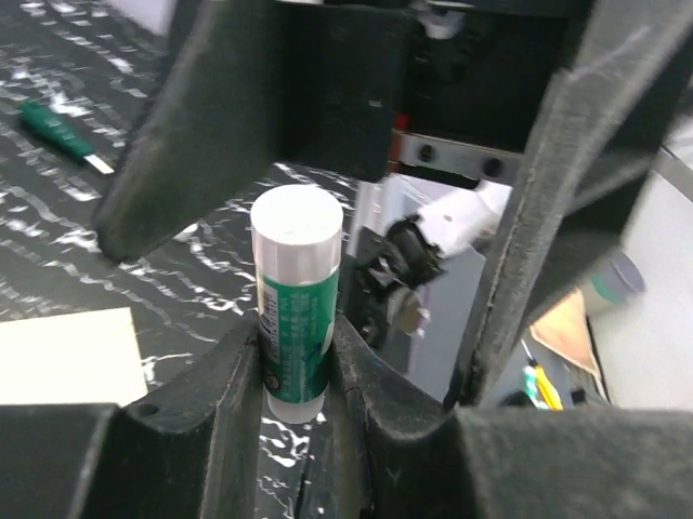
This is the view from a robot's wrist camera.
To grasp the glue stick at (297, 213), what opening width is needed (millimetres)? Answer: 18 mm
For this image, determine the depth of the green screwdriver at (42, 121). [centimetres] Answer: I'd estimate 51.1 cm.
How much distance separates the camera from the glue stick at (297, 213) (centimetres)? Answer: Looks like 9.7 cm.
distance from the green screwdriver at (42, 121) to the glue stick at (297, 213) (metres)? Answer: They're about 0.524 m apart.
